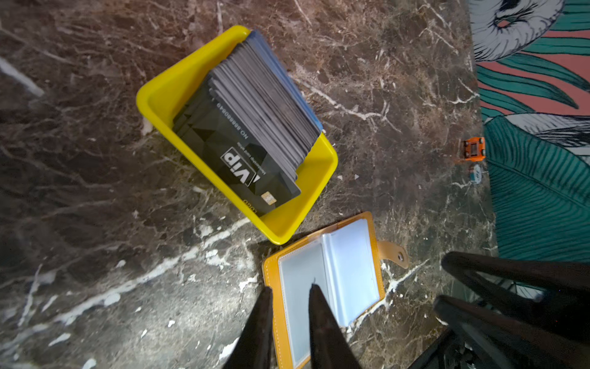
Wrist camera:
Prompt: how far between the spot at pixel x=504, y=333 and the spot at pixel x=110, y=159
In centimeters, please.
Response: 25.2 cm

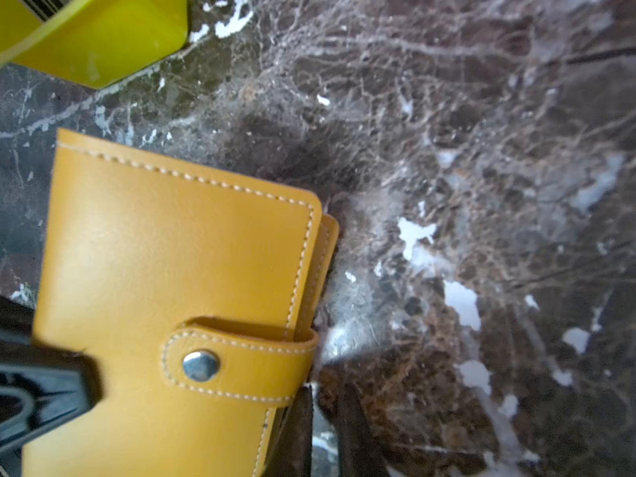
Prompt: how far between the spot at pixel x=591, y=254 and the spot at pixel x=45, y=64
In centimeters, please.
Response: 22.3 cm

